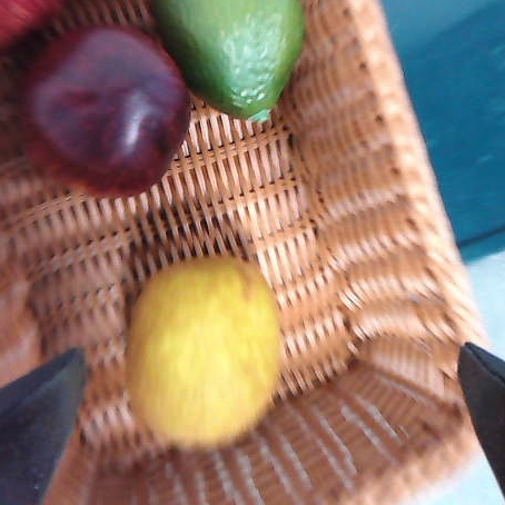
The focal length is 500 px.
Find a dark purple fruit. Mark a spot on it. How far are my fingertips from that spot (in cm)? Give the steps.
Where the fingertips would meet: pixel (278, 360), depth ≈ 12.3 cm
Dark purple fruit: pixel (108, 107), depth ≈ 16.4 cm
Ahead = object depth - fingertip depth = 16.4 - 12.3 = 4.1 cm
Right of the fingertips ≈ -5.5 cm
Down from the fingertips ≈ -7.2 cm
Distance = √(ahead² + right² + down²) = √(4.1² + (-5.5)² + (-7.2)²) = 9.9 cm
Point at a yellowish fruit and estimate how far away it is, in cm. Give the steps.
Location: (203, 349)
Opposite edges: (204, 258), (204, 447)
Size in pixels = 447 - 258 = 189 px
Physical size ≈ 6.9 cm
Depth = focal length · physical size / size in pixels = 500 · 6.9 / 189 = 18.3 cm
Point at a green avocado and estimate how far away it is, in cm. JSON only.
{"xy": [230, 32], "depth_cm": 18.2}
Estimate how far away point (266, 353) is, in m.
0.19
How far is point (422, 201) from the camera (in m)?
0.19
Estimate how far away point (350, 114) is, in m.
0.20
